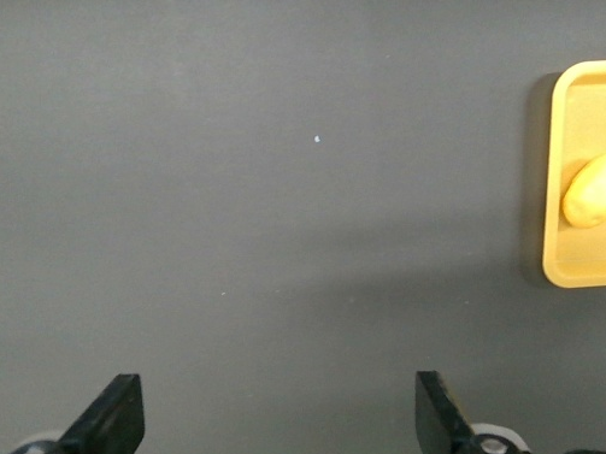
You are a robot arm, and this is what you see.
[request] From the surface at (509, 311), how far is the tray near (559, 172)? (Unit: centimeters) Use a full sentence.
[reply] The segment joining the surface at (509, 311) and the tray near (559, 172) has a length of 18.8 centimetres.
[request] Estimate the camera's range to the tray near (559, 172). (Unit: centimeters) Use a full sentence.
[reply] The camera sees the tray near (559, 172) at a depth of 53.1 centimetres.
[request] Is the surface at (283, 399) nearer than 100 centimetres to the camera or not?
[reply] yes
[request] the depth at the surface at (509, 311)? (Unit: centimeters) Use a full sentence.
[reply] Looking through the camera, the surface at (509, 311) is about 60.0 centimetres away.
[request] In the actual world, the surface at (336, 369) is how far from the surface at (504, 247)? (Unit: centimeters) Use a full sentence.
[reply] Going straight from the surface at (336, 369) to the surface at (504, 247) covers 26.5 centimetres.
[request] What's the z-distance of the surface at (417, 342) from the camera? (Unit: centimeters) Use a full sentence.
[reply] Along the camera's viewing axis, the surface at (417, 342) is 60.7 centimetres out.
